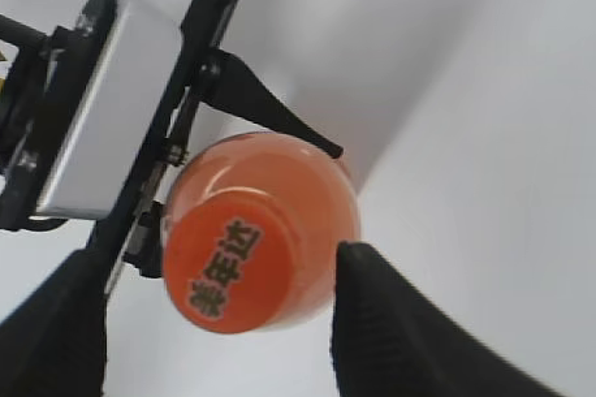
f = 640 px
<question>gripper aperture needed for the orange cap (inches)?</question>
<answer>I'd put it at 1.1 inches.</answer>
<question>Depth to the orange cap, please. Report lengths in inches.</question>
<answer>About 5.2 inches.</answer>
<question>Compute the norm of the vector from the orange cap @ (228,257) to the bottle @ (259,215). Report lengths in inches.</question>
<answer>Somewhere around 0.4 inches.</answer>
